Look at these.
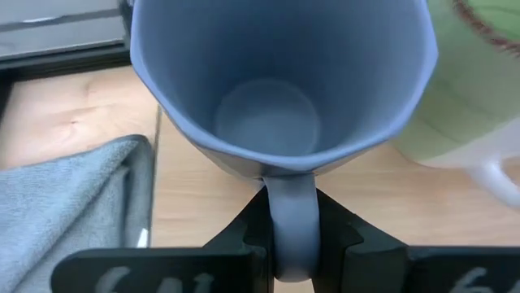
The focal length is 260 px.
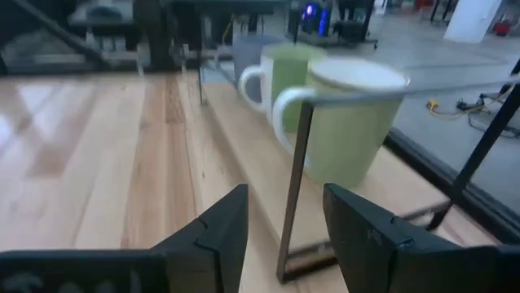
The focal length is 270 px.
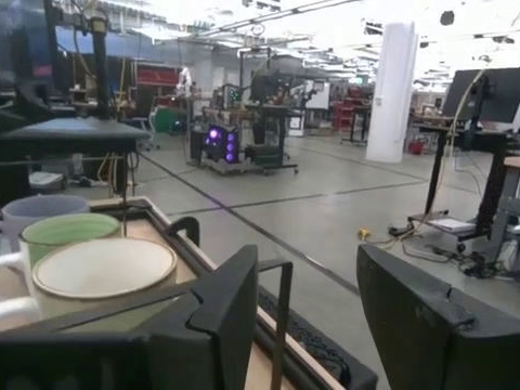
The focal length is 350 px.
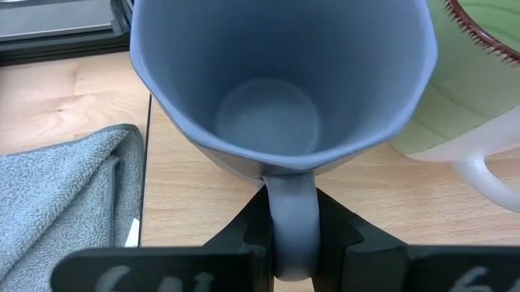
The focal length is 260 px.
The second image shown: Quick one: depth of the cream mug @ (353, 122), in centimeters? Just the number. 25.5
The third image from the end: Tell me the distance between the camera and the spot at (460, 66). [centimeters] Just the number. 393.8
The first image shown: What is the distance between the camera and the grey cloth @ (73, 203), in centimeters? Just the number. 19.8
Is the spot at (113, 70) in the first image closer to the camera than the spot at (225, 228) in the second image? no
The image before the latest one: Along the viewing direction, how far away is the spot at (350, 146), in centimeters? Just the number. 682.9
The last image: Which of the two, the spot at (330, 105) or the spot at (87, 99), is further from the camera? spot at (87, 99)
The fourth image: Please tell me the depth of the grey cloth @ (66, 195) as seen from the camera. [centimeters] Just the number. 19.1
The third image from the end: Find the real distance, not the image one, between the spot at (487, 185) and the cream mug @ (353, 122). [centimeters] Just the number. 207.2
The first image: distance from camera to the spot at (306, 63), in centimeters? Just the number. 13.8
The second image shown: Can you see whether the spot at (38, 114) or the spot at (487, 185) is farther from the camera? spot at (487, 185)
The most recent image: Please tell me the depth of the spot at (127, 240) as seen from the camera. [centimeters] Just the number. 18.9
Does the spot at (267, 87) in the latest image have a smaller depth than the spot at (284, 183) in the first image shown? no
